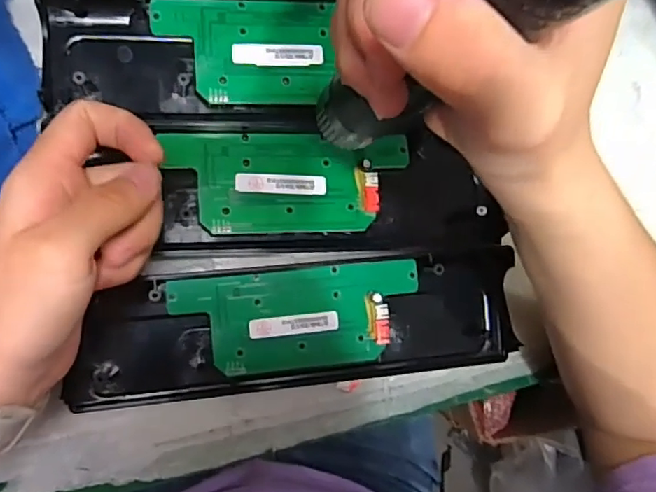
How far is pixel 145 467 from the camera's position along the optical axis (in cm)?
29.0

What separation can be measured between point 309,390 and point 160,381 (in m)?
0.084

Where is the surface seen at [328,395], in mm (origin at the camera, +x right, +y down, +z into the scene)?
(-1, 87, 316)

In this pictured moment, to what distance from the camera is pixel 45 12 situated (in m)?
0.271

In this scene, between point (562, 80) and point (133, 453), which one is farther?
point (133, 453)

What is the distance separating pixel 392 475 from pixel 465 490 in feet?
2.560

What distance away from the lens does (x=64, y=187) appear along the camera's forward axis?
0.210m

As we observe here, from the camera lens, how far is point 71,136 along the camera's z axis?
219mm

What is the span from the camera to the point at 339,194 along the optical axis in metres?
0.308

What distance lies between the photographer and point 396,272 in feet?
1.036

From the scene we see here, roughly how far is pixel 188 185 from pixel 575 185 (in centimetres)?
18.3

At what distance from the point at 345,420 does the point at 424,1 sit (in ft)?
0.824

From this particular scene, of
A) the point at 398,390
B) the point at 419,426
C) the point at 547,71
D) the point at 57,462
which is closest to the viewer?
the point at 547,71

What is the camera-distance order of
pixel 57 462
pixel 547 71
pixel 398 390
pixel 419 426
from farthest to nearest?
pixel 419 426 > pixel 398 390 > pixel 57 462 > pixel 547 71

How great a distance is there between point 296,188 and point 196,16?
10.4 cm

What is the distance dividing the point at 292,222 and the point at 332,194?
27 mm

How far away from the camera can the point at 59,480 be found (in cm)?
27.7

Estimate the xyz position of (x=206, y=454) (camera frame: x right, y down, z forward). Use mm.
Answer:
(-69, 117, 299)

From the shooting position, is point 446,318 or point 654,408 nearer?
point 654,408

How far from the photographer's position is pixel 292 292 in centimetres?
30.1

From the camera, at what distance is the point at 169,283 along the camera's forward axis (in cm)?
28.3

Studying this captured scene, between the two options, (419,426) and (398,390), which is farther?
(419,426)

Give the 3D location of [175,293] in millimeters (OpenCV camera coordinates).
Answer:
(-81, 25, 283)
